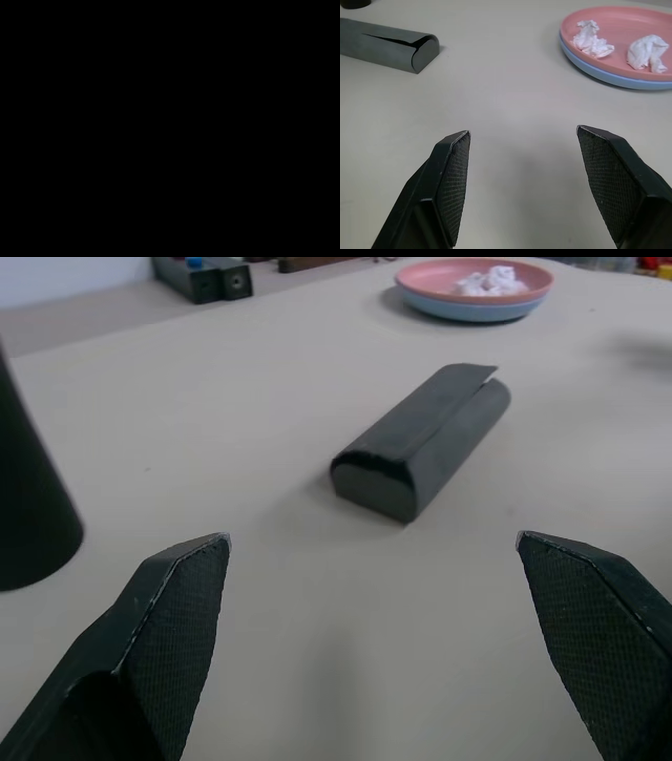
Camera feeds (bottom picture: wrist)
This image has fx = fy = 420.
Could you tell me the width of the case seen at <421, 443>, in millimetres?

58

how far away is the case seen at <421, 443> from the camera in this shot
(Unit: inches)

9.2

